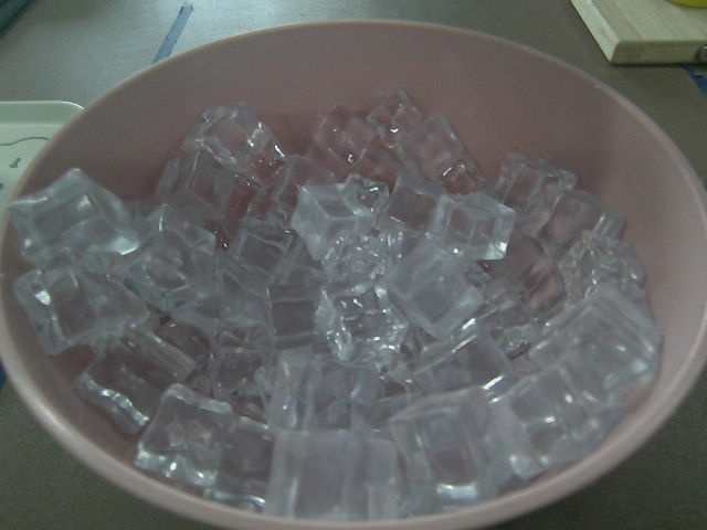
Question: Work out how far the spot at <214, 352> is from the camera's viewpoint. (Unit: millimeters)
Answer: I'd say 172 mm.

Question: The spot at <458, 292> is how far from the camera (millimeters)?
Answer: Somewhere near 173 mm.

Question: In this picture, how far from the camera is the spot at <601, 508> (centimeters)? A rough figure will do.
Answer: Around 18 cm.

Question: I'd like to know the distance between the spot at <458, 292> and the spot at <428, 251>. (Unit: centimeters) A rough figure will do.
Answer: They're about 2 cm apart.

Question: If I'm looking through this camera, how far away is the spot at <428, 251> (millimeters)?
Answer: The spot at <428, 251> sits about 178 mm away.

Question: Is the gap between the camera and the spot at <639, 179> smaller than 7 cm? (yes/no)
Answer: no

